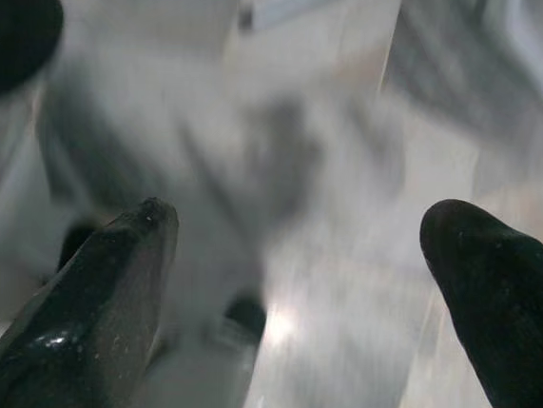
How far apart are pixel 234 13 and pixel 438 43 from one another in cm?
38.2

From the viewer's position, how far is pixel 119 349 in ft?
0.217

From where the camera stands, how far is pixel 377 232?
2.179 feet

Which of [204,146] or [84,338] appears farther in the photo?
[204,146]

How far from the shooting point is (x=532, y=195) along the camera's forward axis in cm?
68.0

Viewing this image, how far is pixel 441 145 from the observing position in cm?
68.5

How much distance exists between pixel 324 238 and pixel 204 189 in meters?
0.222

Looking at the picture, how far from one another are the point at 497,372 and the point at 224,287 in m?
0.600

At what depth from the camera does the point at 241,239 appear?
2.174 feet

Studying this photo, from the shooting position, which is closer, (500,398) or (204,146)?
(500,398)

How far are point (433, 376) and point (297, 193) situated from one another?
14.91 inches

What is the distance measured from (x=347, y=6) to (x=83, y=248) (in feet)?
2.508

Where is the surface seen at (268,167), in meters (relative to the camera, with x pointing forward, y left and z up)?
(0.674, 0.006, 0.063)

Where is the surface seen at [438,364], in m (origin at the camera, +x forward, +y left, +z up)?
(0.656, -0.277, -0.267)

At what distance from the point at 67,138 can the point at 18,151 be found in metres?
0.089

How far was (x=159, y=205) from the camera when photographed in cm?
9.7

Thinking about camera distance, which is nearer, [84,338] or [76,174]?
[84,338]

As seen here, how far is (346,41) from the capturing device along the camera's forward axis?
704mm

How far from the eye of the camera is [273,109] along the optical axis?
2.255ft

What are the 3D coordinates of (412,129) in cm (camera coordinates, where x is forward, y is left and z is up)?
(68.7, -24.8, 13.2)

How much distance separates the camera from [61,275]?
0.065 meters
